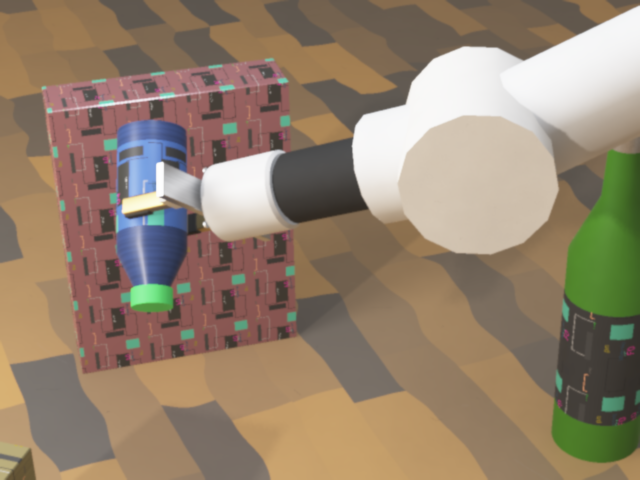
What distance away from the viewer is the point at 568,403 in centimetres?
111.1

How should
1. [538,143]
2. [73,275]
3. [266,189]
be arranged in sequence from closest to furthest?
[538,143]
[266,189]
[73,275]

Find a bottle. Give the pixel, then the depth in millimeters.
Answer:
(602, 322), 1053 millimeters

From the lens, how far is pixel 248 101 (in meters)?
1.154

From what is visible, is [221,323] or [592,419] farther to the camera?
[221,323]

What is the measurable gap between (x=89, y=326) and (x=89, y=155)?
176mm

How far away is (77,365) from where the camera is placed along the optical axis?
1259 mm

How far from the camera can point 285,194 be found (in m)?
0.878

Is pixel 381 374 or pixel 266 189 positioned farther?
pixel 381 374

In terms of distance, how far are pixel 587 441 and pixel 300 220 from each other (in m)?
0.376

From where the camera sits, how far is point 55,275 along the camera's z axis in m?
1.401

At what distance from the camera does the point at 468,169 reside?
0.788 meters

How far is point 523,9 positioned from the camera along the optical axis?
81.04 inches

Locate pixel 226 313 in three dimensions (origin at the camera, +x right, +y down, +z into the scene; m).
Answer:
(-0.089, 0.070, 1.257)

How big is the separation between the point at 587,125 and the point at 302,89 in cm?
103.8

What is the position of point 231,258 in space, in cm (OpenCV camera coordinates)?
(-8.3, 1.7, 122.8)

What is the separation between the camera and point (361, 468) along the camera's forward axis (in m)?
1.123

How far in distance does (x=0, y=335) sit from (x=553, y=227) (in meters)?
0.612
